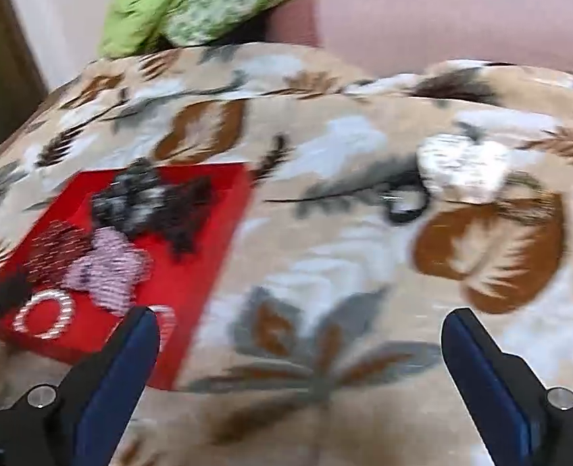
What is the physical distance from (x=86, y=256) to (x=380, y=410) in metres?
0.29

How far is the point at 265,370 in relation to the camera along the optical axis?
0.28 m

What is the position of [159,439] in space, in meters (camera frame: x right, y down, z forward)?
(-0.086, 0.141, 0.247)

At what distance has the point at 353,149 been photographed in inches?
17.68

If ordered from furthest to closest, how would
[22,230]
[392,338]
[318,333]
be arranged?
1. [22,230]
2. [318,333]
3. [392,338]

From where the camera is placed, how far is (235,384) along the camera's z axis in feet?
0.90

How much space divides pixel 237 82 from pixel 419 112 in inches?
11.32

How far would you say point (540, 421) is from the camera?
66 millimetres

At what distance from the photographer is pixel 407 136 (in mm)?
443

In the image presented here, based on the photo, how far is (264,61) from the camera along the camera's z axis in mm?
585

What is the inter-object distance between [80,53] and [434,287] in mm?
1243

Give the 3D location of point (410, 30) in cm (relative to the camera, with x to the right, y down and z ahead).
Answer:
(17.5, -28.4, 51.8)

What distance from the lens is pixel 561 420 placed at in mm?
63

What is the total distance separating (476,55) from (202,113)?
38.9 cm

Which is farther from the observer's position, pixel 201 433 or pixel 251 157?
pixel 251 157

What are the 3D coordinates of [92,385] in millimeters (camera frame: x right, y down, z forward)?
(-43, 35, 81)

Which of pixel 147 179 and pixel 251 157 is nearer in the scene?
pixel 147 179

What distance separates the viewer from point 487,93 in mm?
466

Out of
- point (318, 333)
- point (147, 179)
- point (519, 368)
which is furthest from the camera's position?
point (147, 179)

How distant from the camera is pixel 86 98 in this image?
717 mm

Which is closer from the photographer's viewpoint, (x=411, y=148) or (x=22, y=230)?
(x=411, y=148)

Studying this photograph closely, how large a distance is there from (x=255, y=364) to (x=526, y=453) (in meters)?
0.24
